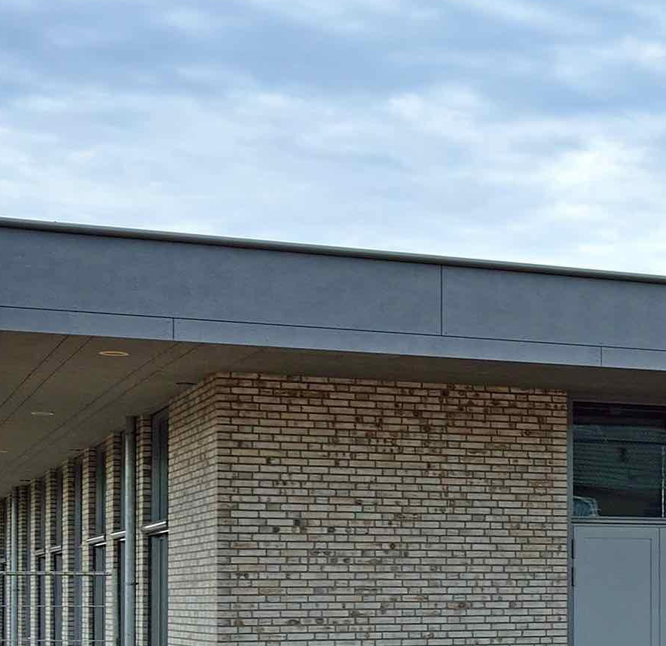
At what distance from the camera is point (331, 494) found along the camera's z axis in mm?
12986

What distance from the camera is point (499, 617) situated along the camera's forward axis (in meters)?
13.4

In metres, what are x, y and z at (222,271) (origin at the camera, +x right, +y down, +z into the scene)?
(-0.82, -0.38, 11.35)

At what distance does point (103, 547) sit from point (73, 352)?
7535 millimetres

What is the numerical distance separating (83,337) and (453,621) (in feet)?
14.3

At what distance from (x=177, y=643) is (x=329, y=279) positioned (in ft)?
14.4

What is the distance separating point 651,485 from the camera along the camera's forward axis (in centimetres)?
1428

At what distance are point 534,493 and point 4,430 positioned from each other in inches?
267

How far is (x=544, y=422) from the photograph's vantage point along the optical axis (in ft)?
44.9

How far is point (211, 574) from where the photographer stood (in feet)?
42.0

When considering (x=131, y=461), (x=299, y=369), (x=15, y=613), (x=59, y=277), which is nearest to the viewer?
(x=59, y=277)

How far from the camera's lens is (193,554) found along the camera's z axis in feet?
44.4

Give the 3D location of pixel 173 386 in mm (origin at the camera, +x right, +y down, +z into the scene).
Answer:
(-1426, 570, 13689)

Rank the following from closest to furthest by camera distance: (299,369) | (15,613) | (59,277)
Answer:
1. (59,277)
2. (299,369)
3. (15,613)

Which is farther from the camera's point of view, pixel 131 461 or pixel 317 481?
pixel 131 461

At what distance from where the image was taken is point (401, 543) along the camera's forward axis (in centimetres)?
1316

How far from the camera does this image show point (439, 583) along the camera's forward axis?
13220 mm

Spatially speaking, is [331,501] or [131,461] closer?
[331,501]

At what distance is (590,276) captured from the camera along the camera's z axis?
12.4 m

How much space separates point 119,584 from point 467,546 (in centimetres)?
520

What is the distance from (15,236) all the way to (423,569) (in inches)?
187

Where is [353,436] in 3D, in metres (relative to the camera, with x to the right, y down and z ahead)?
(0.18, 0.99, 13.10)

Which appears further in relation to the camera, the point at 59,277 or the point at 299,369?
the point at 299,369
